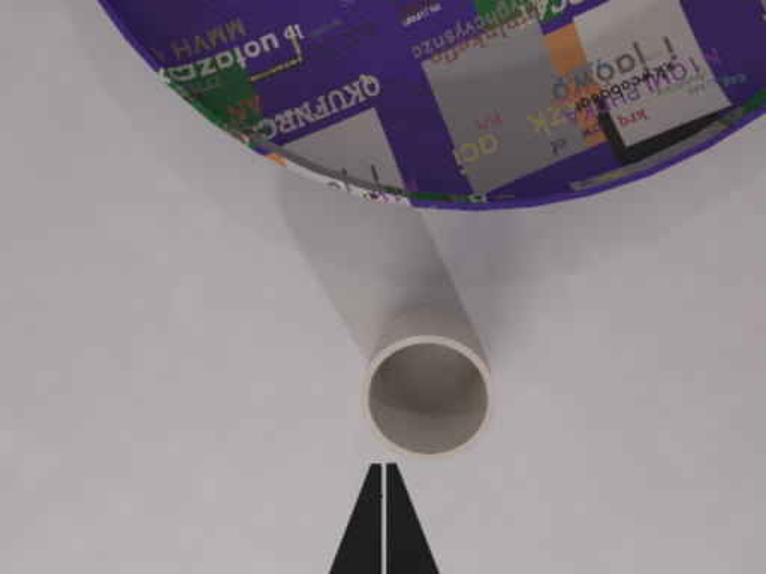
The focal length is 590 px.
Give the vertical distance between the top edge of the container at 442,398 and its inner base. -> 3.2 cm
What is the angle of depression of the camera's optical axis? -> 76 deg
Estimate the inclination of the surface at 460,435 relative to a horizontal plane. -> 89 deg
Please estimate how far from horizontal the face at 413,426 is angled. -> 88 deg
